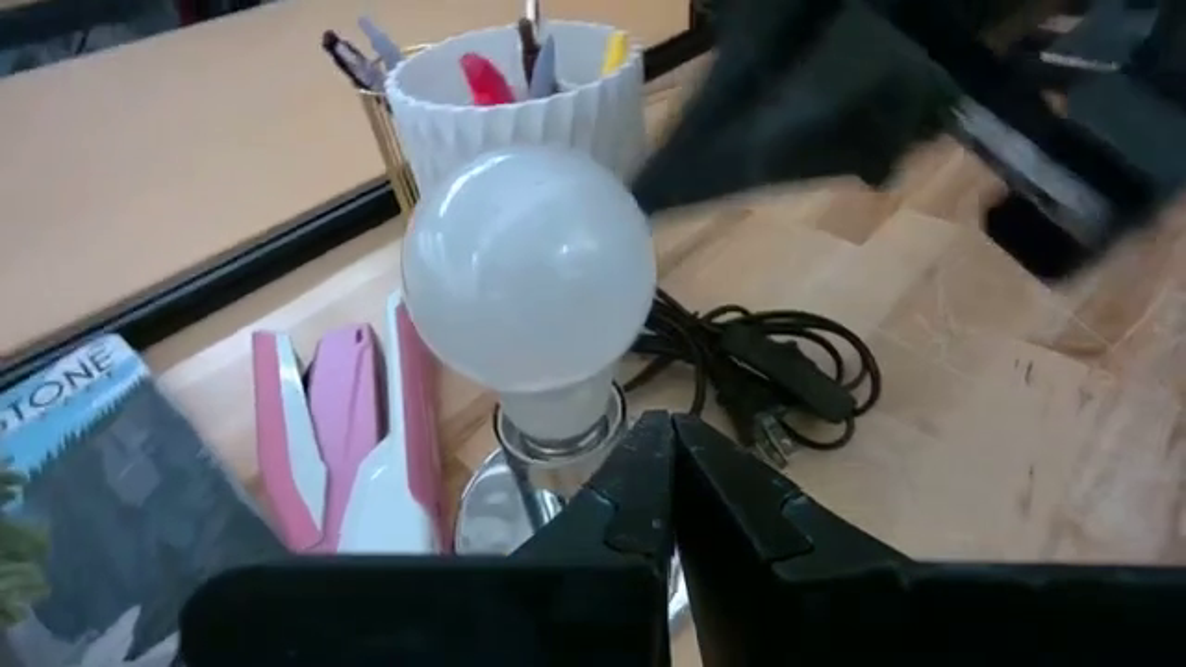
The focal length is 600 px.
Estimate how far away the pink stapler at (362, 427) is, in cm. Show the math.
Physical size: about 7.1 cm
Edge pixels: (258, 438), (435, 421)
Apparent size = sqrt((435 - 258)^2 + (438 - 421)^2) = 178 px
Depth = focal length * physical size / apparent size = 600 * 7.1 / 178 = 23.9 cm
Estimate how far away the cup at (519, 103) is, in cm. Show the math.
Physical size: about 11.0 cm
Edge pixels: (391, 112), (642, 96)
Apparent size = sqrt((642 - 391)^2 + (112 - 96)^2) = 252 px
Depth = focal length * physical size / apparent size = 600 * 11.0 / 252 = 26.2 cm
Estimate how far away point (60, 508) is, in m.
0.254
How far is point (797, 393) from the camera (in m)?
0.244
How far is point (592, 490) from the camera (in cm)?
7.4
